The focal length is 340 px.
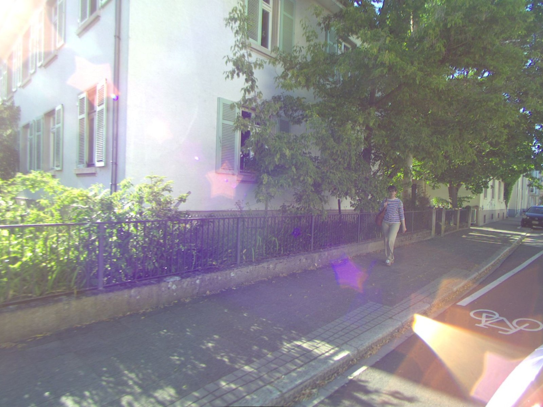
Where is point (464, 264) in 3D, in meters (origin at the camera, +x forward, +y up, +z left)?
(7.91, -1.33, -4.38)

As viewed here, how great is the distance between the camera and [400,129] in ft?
25.5

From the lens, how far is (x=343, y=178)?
298 inches

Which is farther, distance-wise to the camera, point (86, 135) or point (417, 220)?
point (417, 220)

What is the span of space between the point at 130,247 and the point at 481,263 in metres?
7.88

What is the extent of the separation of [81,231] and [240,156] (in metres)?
7.03

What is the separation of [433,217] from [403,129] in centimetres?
730

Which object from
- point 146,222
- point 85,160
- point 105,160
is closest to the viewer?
point 146,222

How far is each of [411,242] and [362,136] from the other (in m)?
5.10

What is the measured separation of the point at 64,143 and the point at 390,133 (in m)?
8.48

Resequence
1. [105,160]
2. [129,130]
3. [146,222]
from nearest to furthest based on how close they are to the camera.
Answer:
[146,222], [129,130], [105,160]

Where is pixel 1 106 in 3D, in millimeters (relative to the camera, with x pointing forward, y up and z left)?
(13421, 3864, 11206)

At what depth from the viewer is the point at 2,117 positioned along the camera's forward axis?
12774 millimetres

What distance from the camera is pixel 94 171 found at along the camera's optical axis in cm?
738

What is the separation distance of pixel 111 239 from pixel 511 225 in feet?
81.7

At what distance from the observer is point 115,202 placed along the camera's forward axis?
4.20 metres

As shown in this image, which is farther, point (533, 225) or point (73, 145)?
point (533, 225)

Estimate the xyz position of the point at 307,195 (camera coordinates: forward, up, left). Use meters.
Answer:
(7.05, 0.16, -0.74)

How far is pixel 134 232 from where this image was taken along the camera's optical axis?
397cm

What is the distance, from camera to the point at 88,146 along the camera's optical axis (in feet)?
27.0

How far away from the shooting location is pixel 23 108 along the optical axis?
12.3 metres

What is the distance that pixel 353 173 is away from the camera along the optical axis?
8018mm

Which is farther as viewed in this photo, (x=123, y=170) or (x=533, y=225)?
(x=533, y=225)
